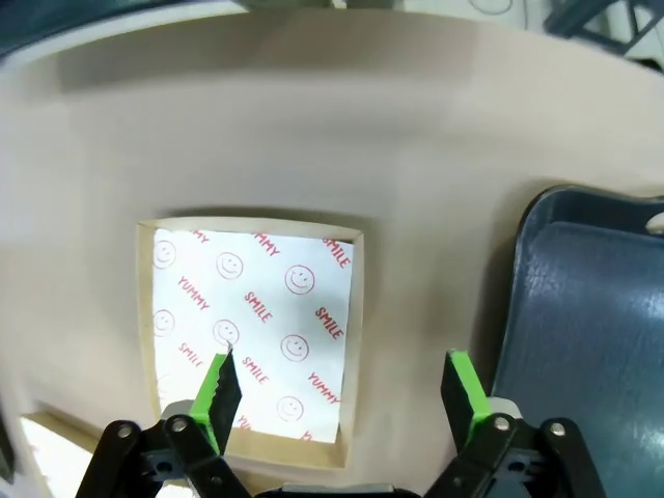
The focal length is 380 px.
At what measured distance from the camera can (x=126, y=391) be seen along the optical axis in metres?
0.254

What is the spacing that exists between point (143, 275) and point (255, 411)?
11.8 centimetres

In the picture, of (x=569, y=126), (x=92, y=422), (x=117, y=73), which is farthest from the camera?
(x=92, y=422)

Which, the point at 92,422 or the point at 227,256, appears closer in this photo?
the point at 227,256

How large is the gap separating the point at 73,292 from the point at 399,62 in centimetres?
28.7

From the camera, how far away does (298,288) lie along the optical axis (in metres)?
0.223

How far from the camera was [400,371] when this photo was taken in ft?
0.727

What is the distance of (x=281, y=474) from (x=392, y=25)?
312 millimetres

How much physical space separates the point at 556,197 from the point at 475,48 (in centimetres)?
10.0

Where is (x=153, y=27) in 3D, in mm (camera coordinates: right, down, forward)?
(-129, -164, 210)

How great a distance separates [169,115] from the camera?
0.715 ft

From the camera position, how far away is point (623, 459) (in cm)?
20.5

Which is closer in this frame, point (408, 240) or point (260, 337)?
point (408, 240)

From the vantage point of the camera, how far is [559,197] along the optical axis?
0.173 m

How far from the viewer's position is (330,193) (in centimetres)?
21.2

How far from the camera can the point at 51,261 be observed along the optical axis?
0.812 feet

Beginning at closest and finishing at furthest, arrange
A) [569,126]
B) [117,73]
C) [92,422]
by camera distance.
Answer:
[569,126] < [117,73] < [92,422]

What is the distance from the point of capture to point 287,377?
0.231 meters

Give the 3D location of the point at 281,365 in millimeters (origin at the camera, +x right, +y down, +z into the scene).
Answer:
(-33, 69, 231)

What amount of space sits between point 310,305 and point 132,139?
166 mm

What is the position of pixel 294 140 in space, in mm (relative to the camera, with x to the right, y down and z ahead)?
(-23, -68, 210)

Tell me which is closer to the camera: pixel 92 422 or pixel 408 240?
pixel 408 240

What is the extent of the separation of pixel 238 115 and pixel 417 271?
142 millimetres
